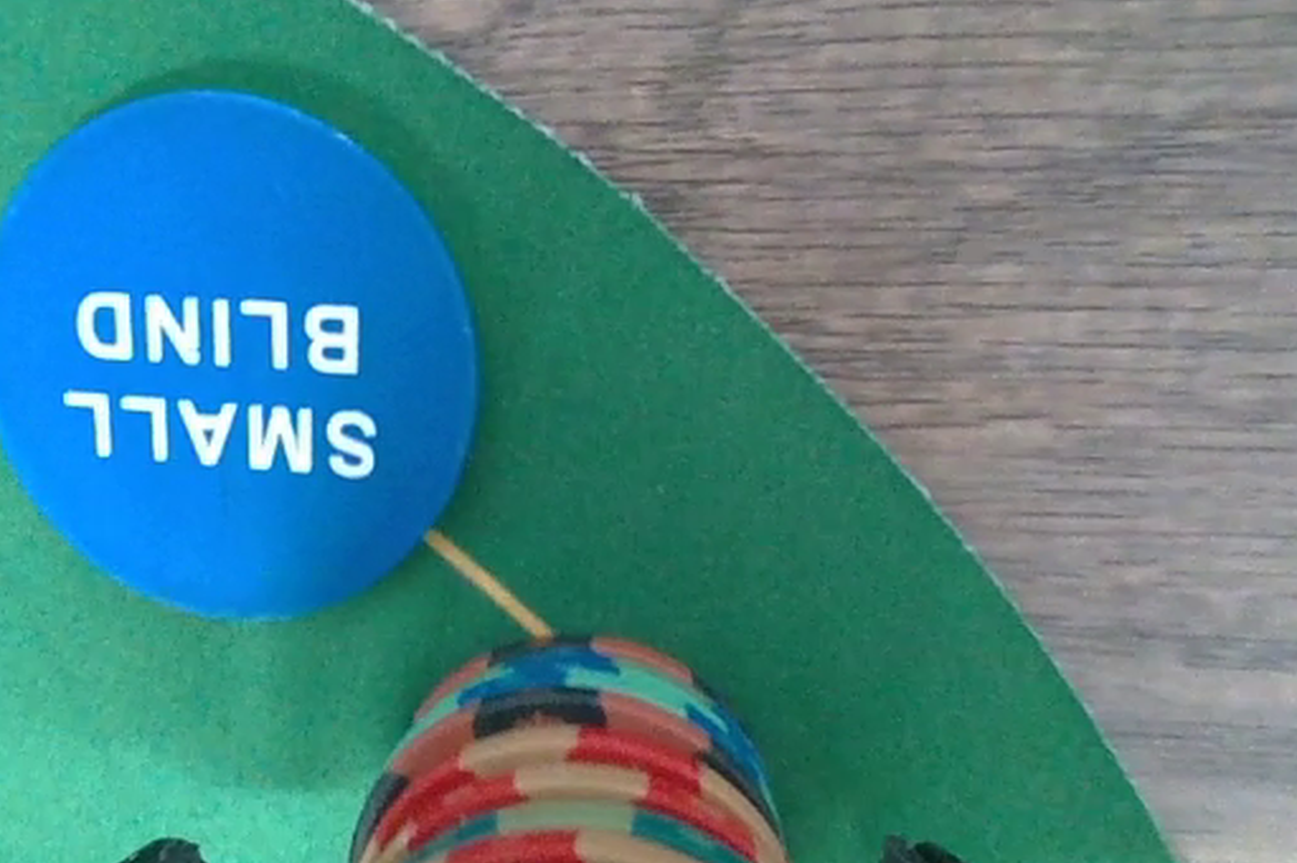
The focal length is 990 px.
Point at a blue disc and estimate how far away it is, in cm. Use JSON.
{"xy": [227, 318], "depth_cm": 9.2}
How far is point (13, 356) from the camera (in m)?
0.10
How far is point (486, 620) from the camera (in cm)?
10.1
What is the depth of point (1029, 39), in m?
0.08
